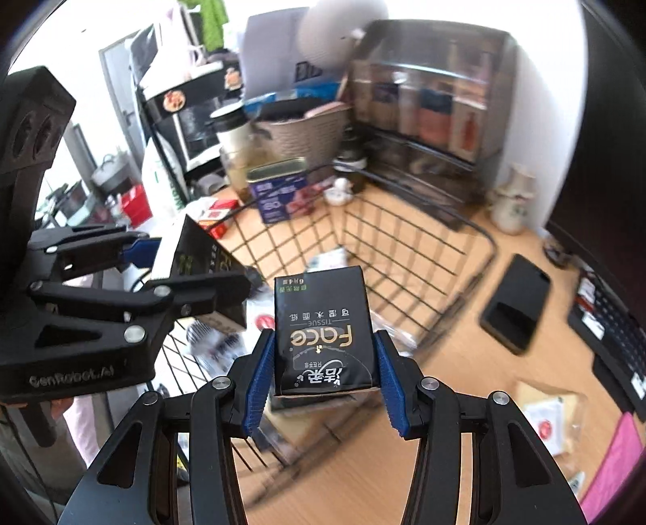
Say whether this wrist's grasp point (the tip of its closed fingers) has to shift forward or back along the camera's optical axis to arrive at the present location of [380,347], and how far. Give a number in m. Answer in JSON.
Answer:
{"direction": "back", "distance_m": 0.027}

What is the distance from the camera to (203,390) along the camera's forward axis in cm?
7.0

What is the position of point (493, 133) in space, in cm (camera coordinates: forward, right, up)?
(24.0, 23.3, 18.8)

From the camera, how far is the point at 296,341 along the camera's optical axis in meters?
0.111

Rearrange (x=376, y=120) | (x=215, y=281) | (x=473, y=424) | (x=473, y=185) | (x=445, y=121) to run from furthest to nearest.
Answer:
(x=376, y=120) → (x=473, y=185) → (x=445, y=121) → (x=215, y=281) → (x=473, y=424)

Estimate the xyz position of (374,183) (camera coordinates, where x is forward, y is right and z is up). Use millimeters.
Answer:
(442, 99, 165)

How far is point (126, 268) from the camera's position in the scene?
1.366 meters

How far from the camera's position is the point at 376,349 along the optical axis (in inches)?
4.15

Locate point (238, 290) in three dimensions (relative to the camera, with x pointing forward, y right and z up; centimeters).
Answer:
(11.9, -4.1, -1.0)

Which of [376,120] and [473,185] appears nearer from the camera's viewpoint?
[473,185]

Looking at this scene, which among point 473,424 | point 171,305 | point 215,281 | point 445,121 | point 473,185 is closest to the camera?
point 473,424

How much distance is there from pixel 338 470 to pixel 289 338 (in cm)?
16.3

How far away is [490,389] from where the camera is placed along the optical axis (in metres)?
0.195

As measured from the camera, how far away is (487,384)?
0.653ft

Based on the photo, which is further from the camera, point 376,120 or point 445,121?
point 376,120

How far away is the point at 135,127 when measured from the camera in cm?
164.1

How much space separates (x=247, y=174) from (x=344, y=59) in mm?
300

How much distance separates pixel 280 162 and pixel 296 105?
0.118 metres

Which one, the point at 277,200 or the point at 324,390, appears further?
the point at 277,200

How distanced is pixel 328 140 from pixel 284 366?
0.405m

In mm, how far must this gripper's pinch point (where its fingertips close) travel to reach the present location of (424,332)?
168

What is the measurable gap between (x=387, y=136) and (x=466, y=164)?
140mm

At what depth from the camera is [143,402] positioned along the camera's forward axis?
0.059m

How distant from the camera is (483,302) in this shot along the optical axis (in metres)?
0.263

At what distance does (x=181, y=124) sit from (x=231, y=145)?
2.845ft

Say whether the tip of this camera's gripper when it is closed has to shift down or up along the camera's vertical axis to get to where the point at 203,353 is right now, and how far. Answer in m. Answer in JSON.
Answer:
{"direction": "down", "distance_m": 0.044}

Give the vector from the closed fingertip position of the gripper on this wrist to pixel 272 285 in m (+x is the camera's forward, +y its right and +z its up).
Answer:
(0.190, -0.065, 0.018)
